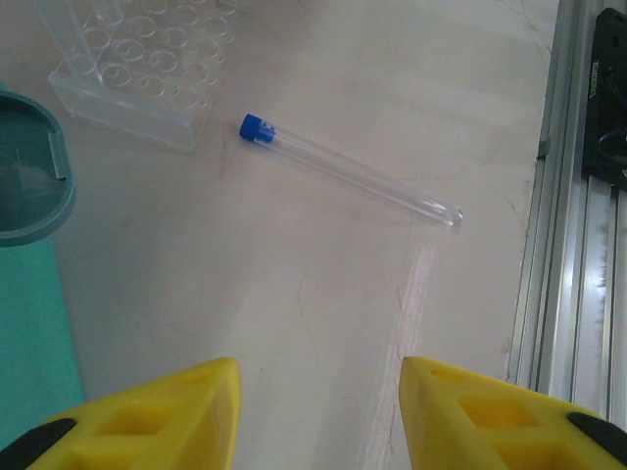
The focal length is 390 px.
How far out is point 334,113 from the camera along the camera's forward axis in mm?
277

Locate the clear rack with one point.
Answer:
[146, 68]

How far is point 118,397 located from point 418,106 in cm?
28.6

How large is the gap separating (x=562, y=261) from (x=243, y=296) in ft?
0.767

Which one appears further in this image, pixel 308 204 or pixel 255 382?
pixel 308 204

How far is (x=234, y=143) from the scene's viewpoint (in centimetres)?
25.1

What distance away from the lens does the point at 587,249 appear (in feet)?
0.961

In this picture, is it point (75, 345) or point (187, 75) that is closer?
point (75, 345)

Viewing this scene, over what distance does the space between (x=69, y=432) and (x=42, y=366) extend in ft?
0.406

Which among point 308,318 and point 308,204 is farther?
point 308,204

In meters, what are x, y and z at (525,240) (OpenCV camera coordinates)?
(0.156, 0.004, 0.282)

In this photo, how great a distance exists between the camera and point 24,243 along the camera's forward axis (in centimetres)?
11.1

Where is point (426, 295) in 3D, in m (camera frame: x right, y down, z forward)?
(0.073, 0.039, 0.250)

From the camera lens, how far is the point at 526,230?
0.285 meters

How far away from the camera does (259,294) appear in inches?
8.89

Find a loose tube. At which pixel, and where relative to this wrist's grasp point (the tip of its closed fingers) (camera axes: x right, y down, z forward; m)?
(349, 181), offset (0.022, -0.071, 0.169)

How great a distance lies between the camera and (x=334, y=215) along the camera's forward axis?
25.2cm

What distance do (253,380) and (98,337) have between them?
8.4 cm

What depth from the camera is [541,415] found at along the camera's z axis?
63mm
